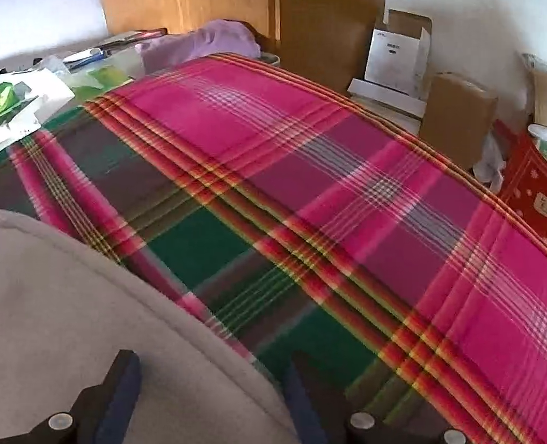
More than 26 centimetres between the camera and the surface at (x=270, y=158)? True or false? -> false
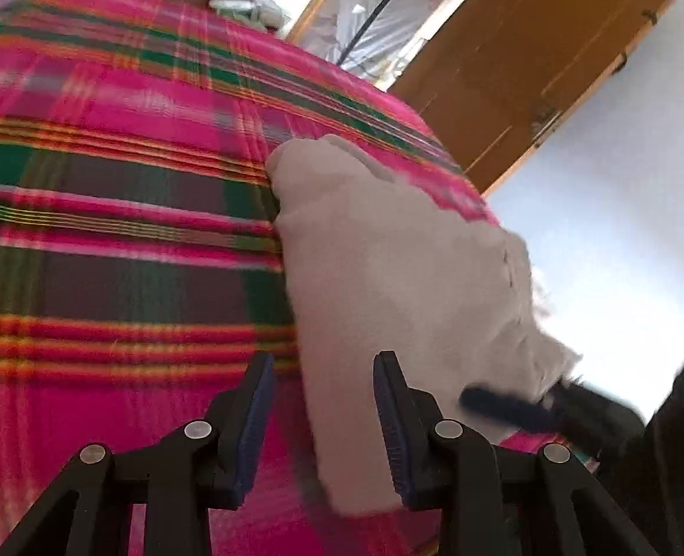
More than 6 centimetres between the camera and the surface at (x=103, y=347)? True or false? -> true
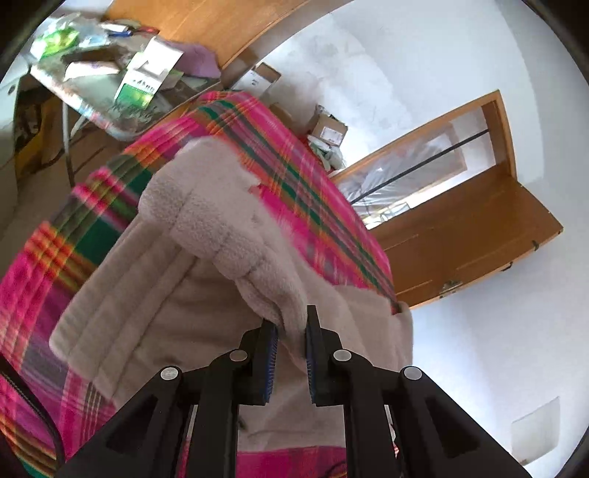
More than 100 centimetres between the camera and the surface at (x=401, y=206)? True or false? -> true
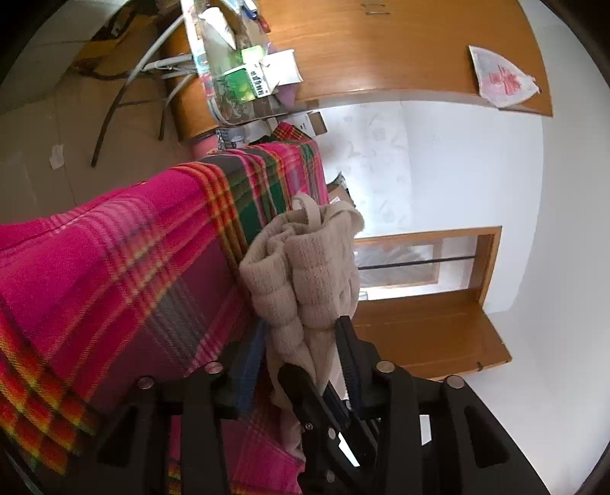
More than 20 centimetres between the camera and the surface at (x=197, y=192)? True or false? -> false
